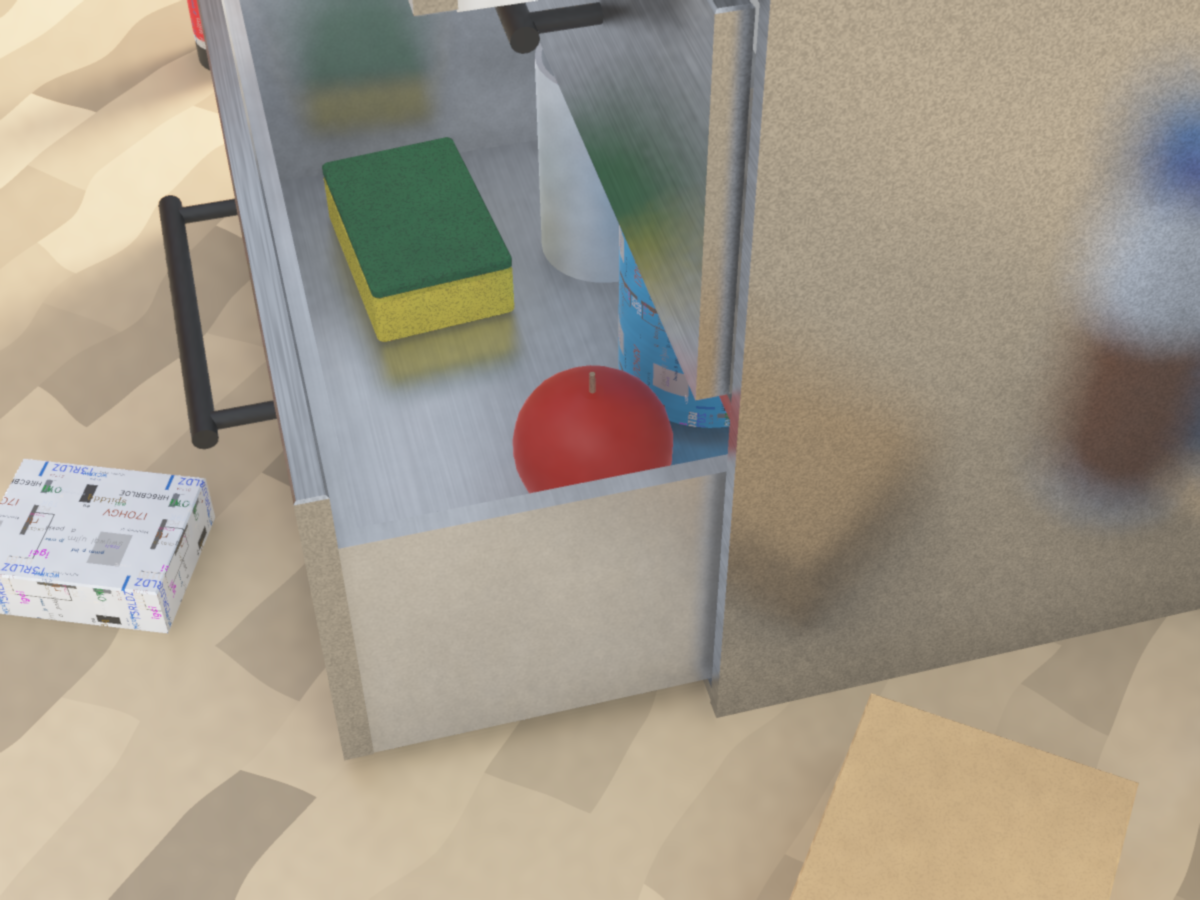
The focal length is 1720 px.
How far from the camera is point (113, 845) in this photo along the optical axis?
66.7 centimetres

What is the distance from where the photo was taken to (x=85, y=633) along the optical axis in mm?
739

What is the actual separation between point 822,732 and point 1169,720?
14.3cm

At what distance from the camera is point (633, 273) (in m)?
0.758

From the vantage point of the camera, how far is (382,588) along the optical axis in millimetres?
617

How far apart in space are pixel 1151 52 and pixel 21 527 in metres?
0.498

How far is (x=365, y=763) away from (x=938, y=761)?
22.6 cm

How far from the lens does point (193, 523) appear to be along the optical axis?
0.755 metres

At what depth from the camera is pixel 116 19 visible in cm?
107.3

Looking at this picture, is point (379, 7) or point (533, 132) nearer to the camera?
point (379, 7)

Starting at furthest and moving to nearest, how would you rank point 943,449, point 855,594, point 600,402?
1. point 600,402
2. point 855,594
3. point 943,449

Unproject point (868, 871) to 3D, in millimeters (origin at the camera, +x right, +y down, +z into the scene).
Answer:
(95, 149, 608)

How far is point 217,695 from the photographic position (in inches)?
28.18

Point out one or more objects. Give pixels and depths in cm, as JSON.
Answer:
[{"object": "sponge", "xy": [418, 239], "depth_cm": 84.9}]

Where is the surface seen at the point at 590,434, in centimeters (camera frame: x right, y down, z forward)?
(-0.4, -0.6, 72.1)

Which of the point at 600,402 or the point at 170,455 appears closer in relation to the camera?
the point at 600,402

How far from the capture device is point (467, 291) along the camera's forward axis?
0.842 metres

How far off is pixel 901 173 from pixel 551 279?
1.238ft
